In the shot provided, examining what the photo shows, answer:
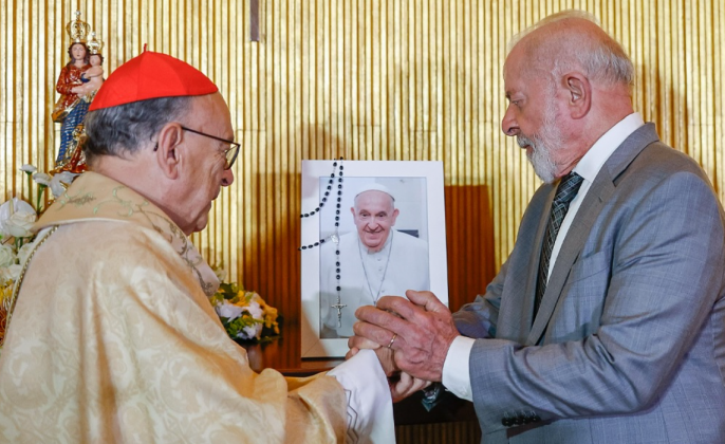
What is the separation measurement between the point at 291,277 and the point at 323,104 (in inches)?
28.4

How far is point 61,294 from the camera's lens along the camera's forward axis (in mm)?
1417

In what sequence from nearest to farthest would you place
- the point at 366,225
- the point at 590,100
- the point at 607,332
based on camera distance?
the point at 607,332 < the point at 590,100 < the point at 366,225

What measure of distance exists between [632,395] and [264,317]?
145 centimetres

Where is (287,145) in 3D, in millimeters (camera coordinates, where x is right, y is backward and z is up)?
(-304, -3139, 313)

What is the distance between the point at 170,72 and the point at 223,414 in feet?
2.59

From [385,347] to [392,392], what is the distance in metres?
0.14

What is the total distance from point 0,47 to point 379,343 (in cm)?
194

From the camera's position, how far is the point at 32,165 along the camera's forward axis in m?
2.85

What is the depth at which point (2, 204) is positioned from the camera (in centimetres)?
283

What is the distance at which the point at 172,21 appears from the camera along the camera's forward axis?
10.1 ft

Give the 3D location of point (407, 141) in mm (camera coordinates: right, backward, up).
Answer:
(187, -3199, 337)

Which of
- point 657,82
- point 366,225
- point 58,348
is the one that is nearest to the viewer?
point 58,348

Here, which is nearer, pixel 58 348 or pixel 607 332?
pixel 58 348

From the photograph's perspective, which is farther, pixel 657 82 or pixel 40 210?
pixel 657 82

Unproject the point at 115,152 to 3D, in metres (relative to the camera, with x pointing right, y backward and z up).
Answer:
(-0.53, -1.66, 0.15)

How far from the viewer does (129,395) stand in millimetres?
1386

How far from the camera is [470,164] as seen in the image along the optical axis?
10.7ft

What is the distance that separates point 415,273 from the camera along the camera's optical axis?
274 centimetres

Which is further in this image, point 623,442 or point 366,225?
point 366,225

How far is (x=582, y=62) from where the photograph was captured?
210 cm

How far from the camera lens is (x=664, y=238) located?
1.73 metres

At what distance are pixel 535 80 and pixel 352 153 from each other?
114 centimetres
